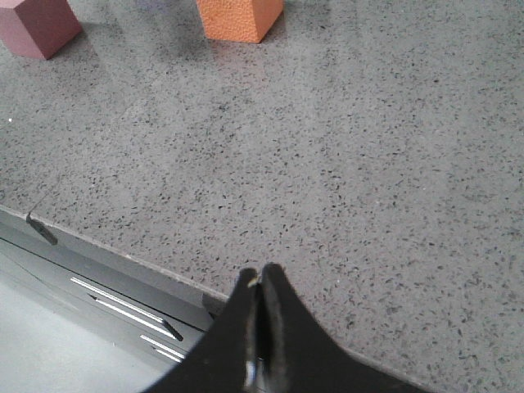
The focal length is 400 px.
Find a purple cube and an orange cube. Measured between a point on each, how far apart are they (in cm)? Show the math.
Purple cube: pixel (37, 28), depth ≈ 41.5 cm
Orange cube: pixel (242, 20), depth ≈ 37.6 cm
Offset across the image ≈ 21.1 cm
Depth offset = 41.5 - 37.6 = 3.9 cm
Straight-line distance = √(offset across the image² + depth offset²) = √(21.1² + 3.9²) = 21.5 cm
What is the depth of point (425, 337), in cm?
20.0
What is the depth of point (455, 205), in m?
0.24
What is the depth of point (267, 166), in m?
0.29
